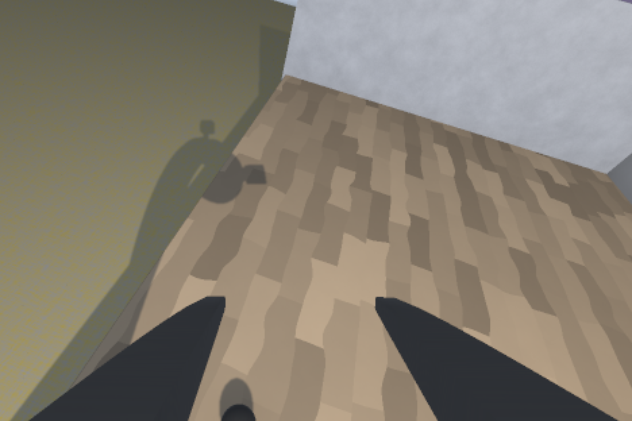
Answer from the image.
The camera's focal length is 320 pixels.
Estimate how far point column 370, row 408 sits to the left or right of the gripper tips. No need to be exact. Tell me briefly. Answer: Looks like 106 mm right.
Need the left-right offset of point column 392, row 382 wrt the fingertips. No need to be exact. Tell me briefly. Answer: For point column 392, row 382: 143 mm right.
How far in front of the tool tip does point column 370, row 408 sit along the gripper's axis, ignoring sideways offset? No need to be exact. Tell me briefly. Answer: About 222 mm, forward only.
